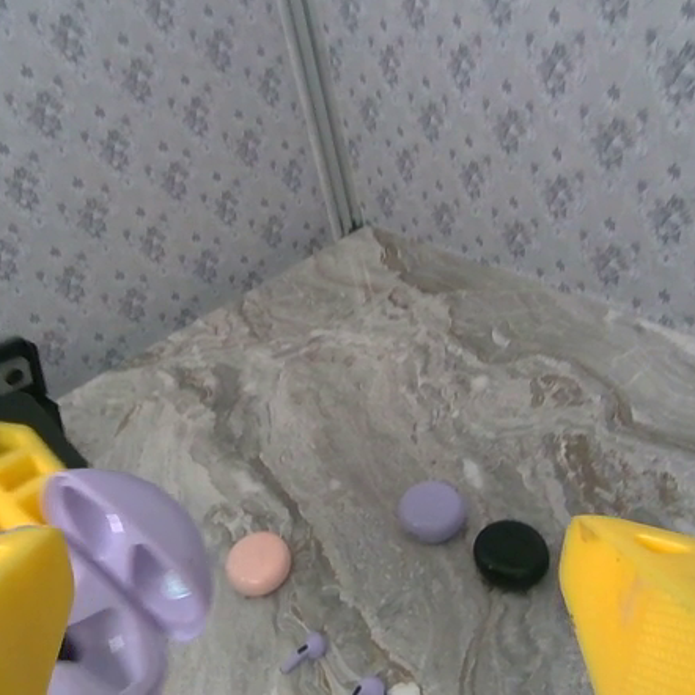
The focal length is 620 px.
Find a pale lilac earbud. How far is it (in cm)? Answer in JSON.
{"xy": [315, 647], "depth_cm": 39.6}
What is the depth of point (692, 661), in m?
0.064
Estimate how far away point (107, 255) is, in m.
0.782
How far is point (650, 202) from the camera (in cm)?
56.1
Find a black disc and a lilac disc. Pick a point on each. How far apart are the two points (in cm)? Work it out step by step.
Black disc: at (511, 549), depth ≈ 41.0 cm
Lilac disc: at (430, 507), depth ≈ 45.6 cm
Gap in the image plane ≈ 4.8 cm
Depth gap = 45.6 - 41.0 = 4.6 cm
Distance = sqrt(gap in the image plane^2 + depth gap^2) = sqrt(4.8^2 + 4.6^2) = 6.6 cm
